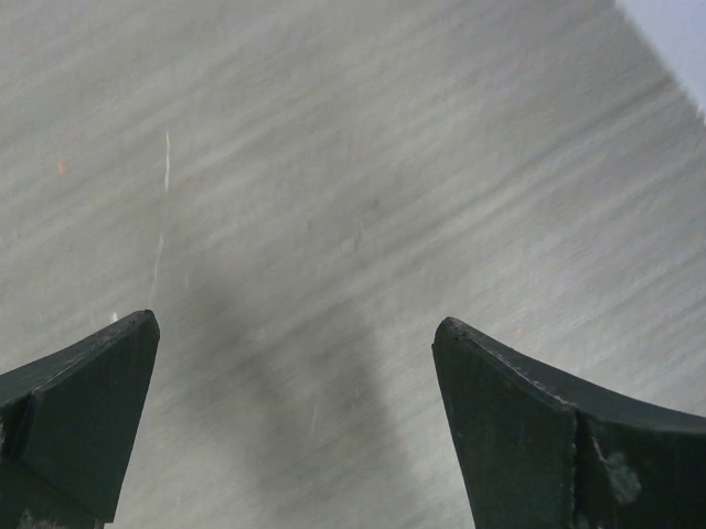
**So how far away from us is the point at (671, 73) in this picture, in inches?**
9.9

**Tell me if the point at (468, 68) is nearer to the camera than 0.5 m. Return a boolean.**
true

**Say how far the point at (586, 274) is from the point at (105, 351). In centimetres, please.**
20.7

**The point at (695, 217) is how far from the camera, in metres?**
0.239

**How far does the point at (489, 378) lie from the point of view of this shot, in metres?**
0.109

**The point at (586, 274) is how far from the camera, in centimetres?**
23.1

